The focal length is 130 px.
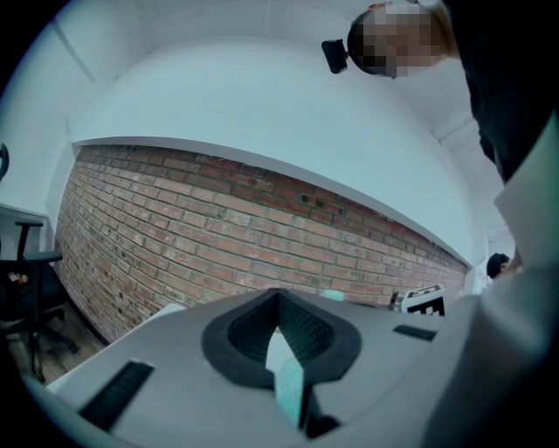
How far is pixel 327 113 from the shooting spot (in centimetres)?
51.4

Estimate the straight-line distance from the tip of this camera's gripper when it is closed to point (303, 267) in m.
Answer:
0.463

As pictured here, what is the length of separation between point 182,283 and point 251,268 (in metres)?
0.315

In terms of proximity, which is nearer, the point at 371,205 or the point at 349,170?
the point at 349,170

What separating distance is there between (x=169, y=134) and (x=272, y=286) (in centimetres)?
77.7

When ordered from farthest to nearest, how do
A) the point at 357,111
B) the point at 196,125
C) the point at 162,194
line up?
the point at 357,111 → the point at 162,194 → the point at 196,125

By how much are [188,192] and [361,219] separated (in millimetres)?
843

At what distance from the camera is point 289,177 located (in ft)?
1.931

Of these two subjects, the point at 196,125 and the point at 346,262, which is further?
the point at 346,262

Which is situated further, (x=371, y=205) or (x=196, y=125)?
(x=371, y=205)

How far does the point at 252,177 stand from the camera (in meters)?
0.565

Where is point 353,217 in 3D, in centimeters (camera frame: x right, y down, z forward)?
(37.9, -3.1, 60.8)

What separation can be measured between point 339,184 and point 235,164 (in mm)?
458

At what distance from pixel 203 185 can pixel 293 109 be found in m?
0.530

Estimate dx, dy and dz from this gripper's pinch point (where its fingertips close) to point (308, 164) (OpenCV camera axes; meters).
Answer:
(0.106, -0.273, 0.345)

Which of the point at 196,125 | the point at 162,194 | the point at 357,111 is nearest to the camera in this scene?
the point at 196,125

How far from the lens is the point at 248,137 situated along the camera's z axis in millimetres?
436

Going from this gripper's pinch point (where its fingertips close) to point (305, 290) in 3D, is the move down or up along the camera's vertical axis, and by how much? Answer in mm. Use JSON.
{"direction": "down", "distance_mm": 233}

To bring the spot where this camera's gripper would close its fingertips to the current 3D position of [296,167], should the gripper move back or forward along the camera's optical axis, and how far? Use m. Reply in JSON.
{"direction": "forward", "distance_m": 0.346}

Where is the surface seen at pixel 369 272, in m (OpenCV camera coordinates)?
(0.473, 0.254, 0.581)

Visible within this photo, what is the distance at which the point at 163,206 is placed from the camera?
0.492 meters

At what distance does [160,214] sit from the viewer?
1.589 feet

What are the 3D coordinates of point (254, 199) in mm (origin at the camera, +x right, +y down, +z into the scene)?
(-99, -105, 554)

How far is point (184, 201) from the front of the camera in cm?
51.0

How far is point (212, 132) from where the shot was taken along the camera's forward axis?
0.421m

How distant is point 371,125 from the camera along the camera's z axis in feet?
1.835

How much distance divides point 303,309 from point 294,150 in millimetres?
503
